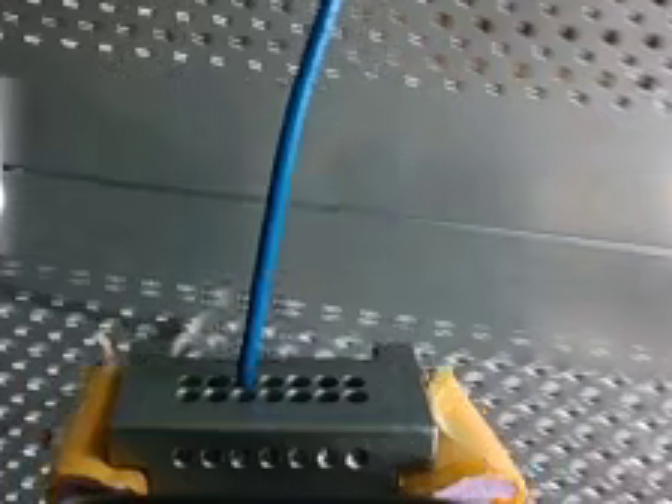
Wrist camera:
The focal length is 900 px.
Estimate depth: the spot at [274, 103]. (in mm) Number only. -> 469
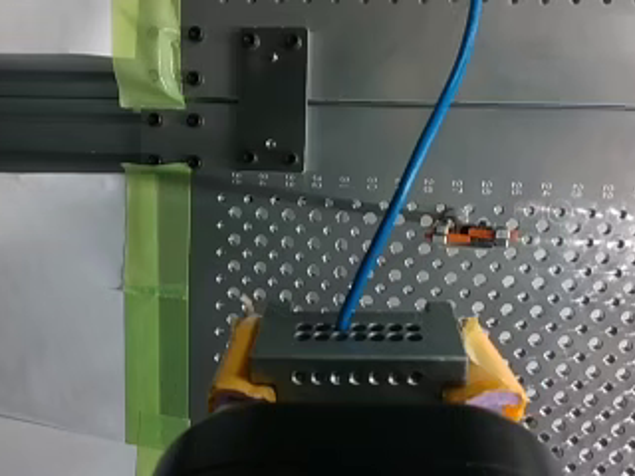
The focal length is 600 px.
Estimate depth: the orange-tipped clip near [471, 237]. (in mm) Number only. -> 265
